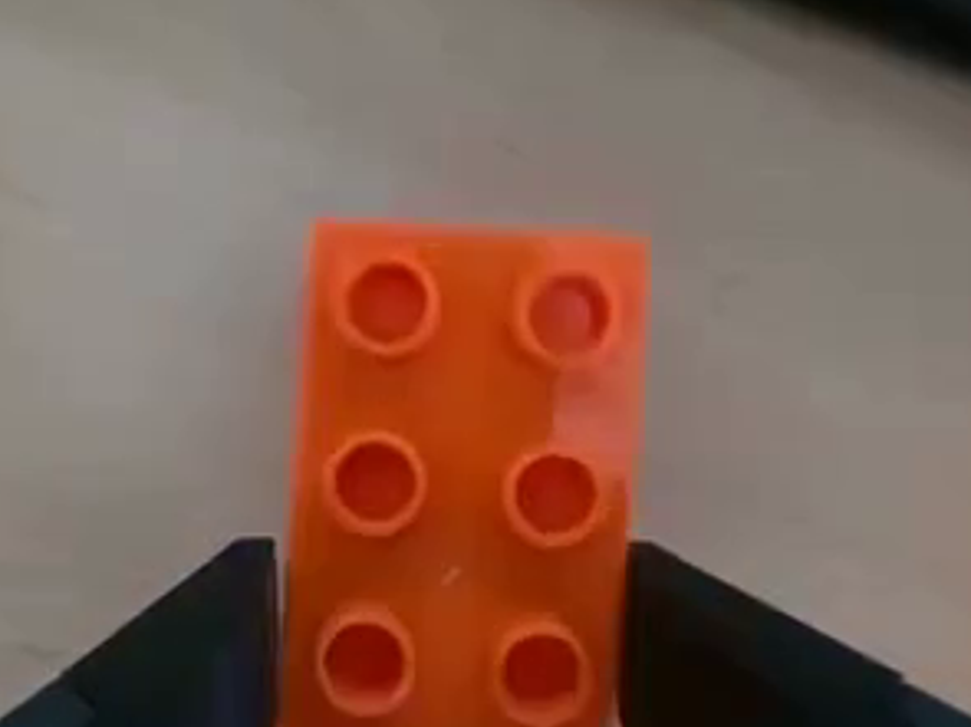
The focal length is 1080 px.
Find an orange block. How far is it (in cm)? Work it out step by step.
Pixel: (472, 402)
Endpoints: (292, 554), (623, 575)
Span in pixels = √((623 - 292)² + (575 - 554)²) = 332 px
Physical span ≈ 3.0 cm
Depth = focal length × physical span / span in pixels = 1080 × 3.0 / 332 = 9.8 cm
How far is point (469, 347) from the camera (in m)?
0.096
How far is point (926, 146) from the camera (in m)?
0.125
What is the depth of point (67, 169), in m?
0.126
